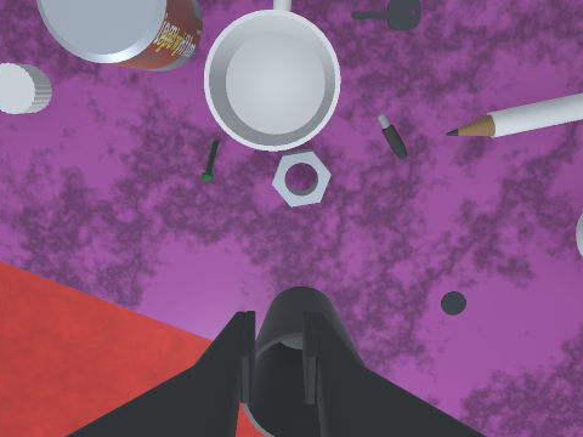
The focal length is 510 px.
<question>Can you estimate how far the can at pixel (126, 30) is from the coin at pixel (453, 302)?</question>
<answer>Approx. 31.8 centimetres.</answer>
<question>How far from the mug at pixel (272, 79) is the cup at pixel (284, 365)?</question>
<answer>Approx. 22.1 centimetres.</answer>
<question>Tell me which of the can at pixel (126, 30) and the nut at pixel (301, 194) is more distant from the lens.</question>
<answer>The nut.</answer>
